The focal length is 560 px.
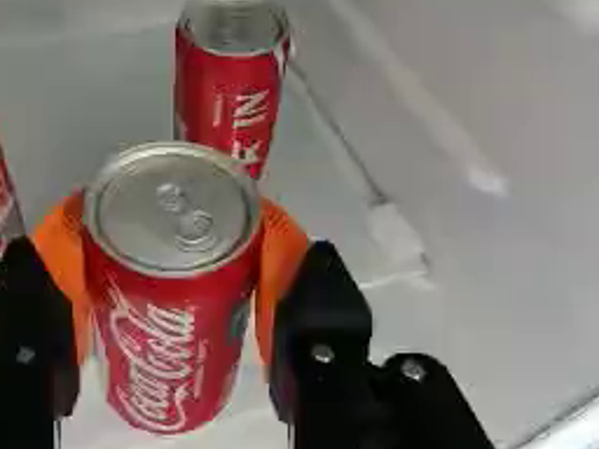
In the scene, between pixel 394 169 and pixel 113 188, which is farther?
pixel 394 169

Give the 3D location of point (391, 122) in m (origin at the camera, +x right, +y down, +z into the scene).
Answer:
(0.049, -0.055, 0.311)

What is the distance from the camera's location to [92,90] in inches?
14.64

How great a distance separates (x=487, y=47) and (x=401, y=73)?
5.9 centimetres

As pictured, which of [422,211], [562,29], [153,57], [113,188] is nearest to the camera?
[113,188]

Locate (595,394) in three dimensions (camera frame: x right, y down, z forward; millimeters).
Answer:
(109, 62, 254)

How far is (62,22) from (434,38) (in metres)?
0.282

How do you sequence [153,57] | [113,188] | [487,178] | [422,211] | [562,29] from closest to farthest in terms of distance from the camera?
[113,188] → [562,29] → [487,178] → [422,211] → [153,57]

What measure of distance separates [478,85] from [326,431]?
174mm

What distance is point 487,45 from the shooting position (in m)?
0.236

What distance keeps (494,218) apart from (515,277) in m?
0.025

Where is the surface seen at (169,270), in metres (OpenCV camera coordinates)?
(-0.035, 0.012, 0.151)

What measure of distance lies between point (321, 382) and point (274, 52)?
16.9cm

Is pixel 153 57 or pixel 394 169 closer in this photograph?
pixel 394 169

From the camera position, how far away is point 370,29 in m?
0.301

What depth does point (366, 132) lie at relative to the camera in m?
0.337

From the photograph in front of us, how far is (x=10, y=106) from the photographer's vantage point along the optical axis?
35.0 cm

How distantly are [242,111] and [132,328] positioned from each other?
0.139 m

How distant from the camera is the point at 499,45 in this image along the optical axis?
23.1 cm

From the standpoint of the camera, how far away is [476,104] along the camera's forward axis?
253mm

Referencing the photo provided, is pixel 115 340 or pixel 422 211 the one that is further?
pixel 422 211

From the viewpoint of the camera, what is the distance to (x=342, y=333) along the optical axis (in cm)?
14.1

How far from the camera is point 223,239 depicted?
0.159 m
